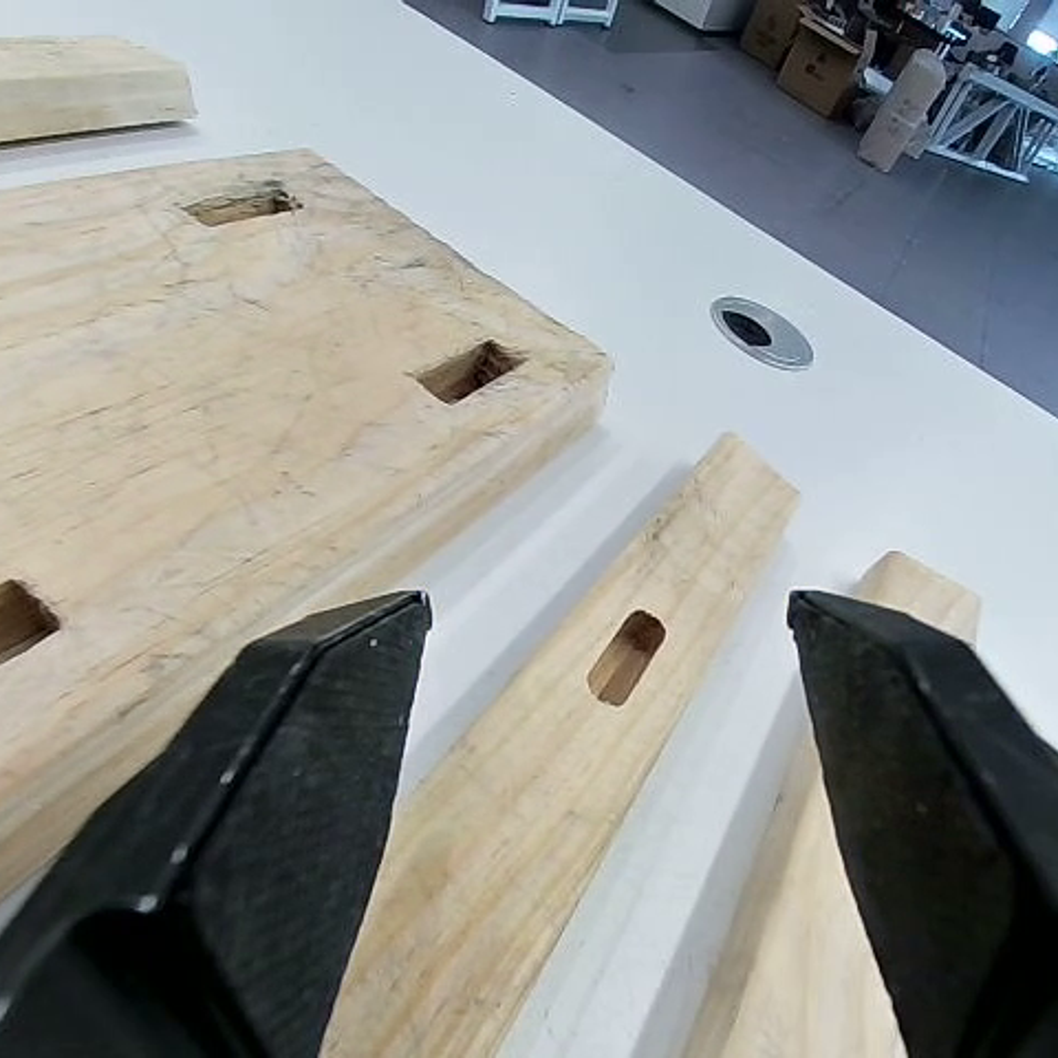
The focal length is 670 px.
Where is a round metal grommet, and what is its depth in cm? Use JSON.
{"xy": [752, 329], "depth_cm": 33.3}
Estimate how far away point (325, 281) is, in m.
0.190
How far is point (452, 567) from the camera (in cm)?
17.9
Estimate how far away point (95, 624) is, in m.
0.110
